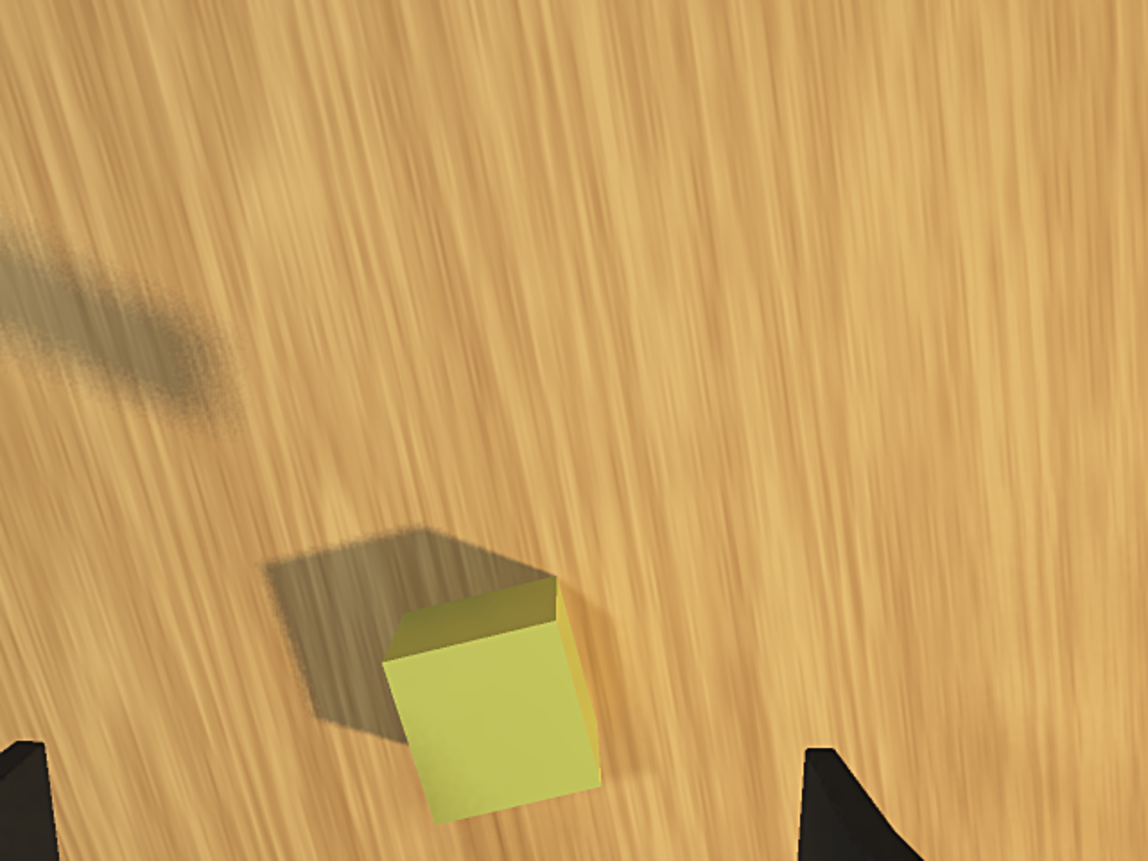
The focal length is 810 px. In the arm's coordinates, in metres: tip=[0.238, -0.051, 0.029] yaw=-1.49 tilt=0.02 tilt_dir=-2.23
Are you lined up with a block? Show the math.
Block: pixel (494, 700)
Spot straight below the gripper: (484, 573)
Offset right in the picture ≈ 0.004 m
Offset up in the picture ≈ -0.020 m
Picture right, in the arm's axes = (cos(yaw), sin(yaw)) = (cos(-1.49), sin(-1.49)) = (0.081, -0.997)
Picture up, in the arm's axes = (-sin(yaw), cos(yaw)) = (0.997, 0.081)
Move = offset right · picture right + offset up · picture up = 0.004 · (0.081, -0.997) + (-0.020) · (0.997, 0.081) = (-0.020, -0.006) m
New position = tip + move = (0.238, -0.051) + (-0.020, -0.006) = (0.218, -0.057) m
Length of the move = √((-0.020)² + (-0.006)²) = 0.021 m
Lined up (within 0.02 m)? 0.021 ≥ 0.02, so no
